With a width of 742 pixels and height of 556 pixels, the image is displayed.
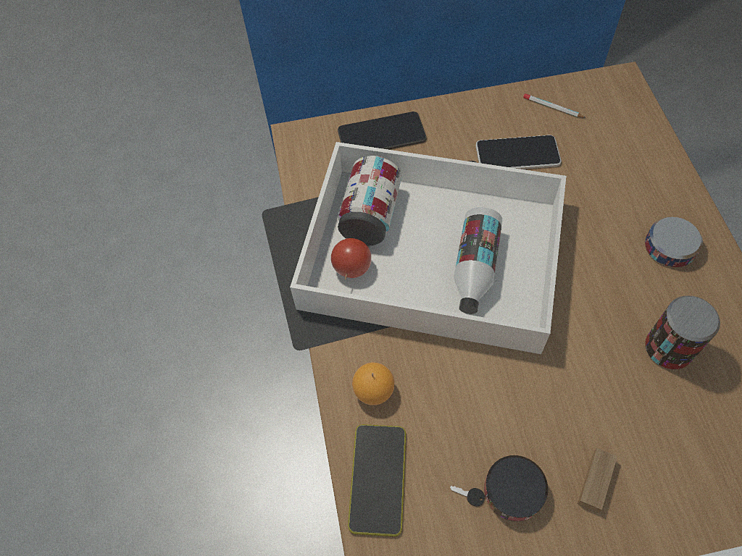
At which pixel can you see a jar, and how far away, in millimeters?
(369, 200), 1146 millimeters

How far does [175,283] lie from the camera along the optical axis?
78.87 inches

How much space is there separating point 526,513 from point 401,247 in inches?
18.87

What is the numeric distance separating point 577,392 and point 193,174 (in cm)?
152.1

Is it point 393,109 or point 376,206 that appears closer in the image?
point 376,206

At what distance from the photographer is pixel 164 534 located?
5.433 feet

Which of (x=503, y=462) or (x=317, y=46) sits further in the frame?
(x=317, y=46)

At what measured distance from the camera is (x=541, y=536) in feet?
3.150

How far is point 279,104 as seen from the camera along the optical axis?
1479 millimetres

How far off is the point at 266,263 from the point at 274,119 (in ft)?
1.983

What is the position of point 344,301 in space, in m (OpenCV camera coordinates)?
(-0.041, 0.037, 1.086)

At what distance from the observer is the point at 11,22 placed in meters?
2.593

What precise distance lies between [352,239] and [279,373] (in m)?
0.810

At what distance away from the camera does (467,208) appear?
1.237 meters

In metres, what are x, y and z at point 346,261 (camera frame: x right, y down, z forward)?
(-0.039, -0.026, 1.122)

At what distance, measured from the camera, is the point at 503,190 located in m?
1.232

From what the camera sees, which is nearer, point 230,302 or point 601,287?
point 601,287

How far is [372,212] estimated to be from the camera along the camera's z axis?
113.9 cm
